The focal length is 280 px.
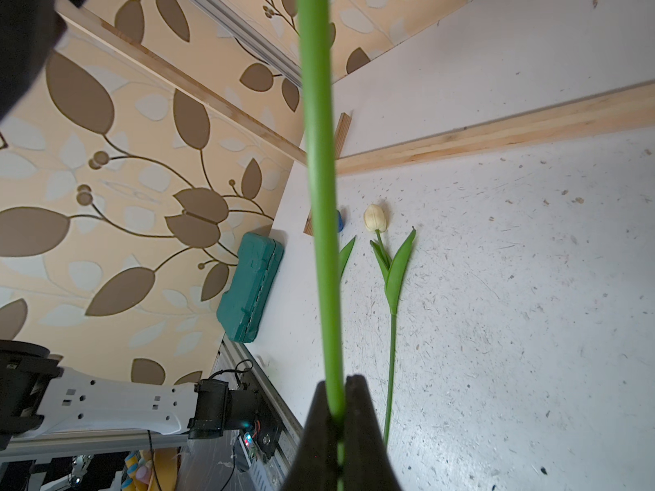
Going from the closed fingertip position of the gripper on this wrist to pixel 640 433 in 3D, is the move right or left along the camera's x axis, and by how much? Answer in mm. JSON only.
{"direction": "right", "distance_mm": 211}

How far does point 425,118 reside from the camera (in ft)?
1.406

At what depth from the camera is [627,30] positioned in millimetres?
248

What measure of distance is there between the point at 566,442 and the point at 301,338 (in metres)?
0.395

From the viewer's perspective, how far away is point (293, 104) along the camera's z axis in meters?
0.837

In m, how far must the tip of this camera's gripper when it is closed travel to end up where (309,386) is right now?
0.414

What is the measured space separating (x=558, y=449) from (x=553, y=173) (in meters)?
0.228

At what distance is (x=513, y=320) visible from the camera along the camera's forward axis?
26.0 centimetres

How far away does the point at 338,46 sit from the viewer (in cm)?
63.2

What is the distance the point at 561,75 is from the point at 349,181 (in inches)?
13.29

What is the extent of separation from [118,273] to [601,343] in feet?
2.806

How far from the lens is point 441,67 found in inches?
16.94

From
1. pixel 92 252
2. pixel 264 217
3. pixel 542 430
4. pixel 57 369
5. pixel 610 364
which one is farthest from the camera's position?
pixel 264 217

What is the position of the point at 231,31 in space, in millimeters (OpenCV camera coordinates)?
(-246, -517, 708)

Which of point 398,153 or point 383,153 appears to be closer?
point 398,153

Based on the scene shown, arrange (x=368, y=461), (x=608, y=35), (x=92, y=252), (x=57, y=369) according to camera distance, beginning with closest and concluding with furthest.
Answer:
(x=368, y=461) → (x=608, y=35) → (x=57, y=369) → (x=92, y=252)

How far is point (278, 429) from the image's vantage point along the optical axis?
1.608ft

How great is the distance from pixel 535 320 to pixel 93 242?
825 millimetres

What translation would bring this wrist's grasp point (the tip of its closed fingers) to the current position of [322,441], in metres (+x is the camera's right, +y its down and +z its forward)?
(-0.005, -0.004, -0.027)

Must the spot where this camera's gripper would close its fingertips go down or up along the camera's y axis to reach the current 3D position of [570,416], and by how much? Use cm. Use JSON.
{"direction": "down", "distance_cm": 7.8}

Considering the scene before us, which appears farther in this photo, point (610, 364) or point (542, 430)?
point (542, 430)

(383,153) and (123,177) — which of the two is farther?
(123,177)

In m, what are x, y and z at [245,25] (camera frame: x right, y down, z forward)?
(-0.209, -0.528, 0.704)

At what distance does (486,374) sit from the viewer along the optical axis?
0.874 feet

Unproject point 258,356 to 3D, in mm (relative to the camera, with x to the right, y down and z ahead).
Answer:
(-157, 237, 642)

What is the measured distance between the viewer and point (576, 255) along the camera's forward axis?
0.235 meters

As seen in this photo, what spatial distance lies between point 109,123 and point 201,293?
43.3cm
